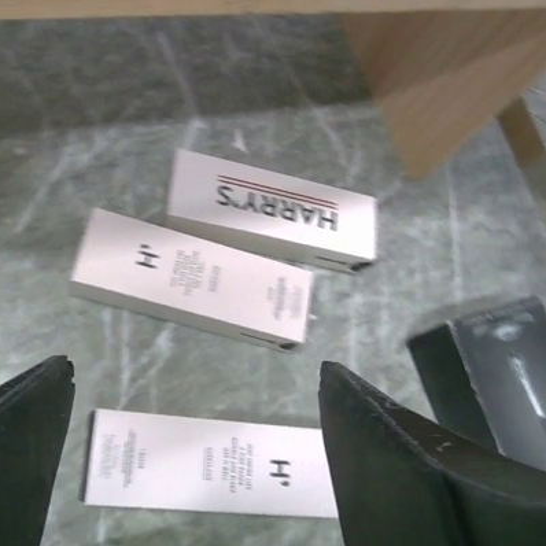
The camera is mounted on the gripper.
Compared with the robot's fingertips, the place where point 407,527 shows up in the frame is lower.
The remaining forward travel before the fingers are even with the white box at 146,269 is 170 millimetres.
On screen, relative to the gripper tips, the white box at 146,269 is higher.
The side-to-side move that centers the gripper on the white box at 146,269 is 44 millimetres left.
